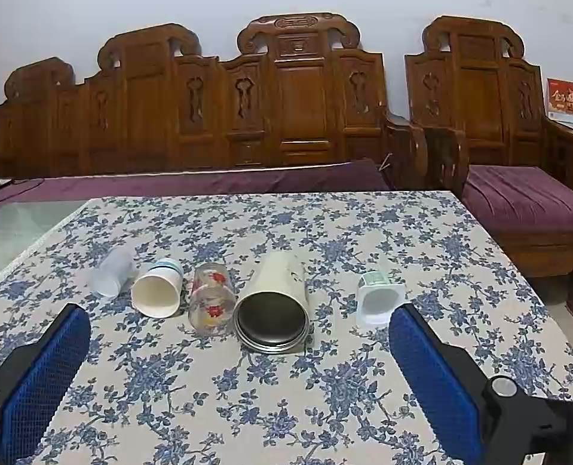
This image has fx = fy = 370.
**Where in the image can you see a white paper cup? Don't guess: give "absent" if it isn't shown.**
x=157, y=290

**Which is closer to the camera if you compare point x=466, y=254 and point x=446, y=421?**
That's point x=446, y=421.

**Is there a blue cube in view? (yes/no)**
no

